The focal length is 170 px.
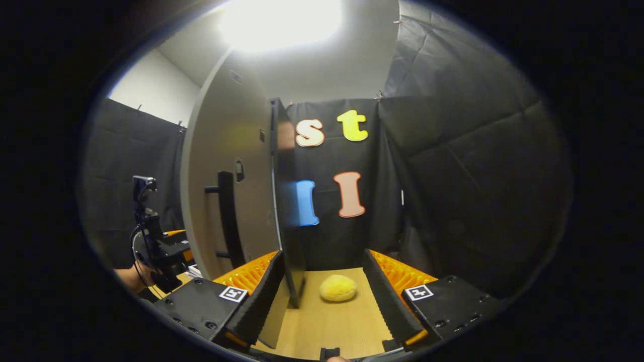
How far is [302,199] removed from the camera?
0.848 m

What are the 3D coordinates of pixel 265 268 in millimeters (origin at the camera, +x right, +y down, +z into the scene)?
(-47, 77, 108)

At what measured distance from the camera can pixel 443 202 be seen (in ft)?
1.522

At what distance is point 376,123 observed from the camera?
1.000 meters

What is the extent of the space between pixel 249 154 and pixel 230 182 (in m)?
0.110

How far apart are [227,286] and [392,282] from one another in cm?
10.6

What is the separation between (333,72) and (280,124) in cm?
113.4

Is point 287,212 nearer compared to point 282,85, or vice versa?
point 287,212

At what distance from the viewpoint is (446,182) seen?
0.427 meters

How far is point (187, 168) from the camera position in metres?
0.133

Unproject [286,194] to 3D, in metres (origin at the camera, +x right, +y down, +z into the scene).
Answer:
(-0.133, 0.041, 0.562)

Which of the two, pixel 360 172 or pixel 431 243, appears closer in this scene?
pixel 431 243

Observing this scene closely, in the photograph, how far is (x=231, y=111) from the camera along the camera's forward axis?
23.1 centimetres

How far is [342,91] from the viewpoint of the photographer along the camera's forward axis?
1.097 metres

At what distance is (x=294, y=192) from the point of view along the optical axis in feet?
2.367

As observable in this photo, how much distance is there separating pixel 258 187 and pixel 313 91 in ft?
3.737

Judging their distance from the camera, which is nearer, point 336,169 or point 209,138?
point 209,138

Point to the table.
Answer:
(342, 322)
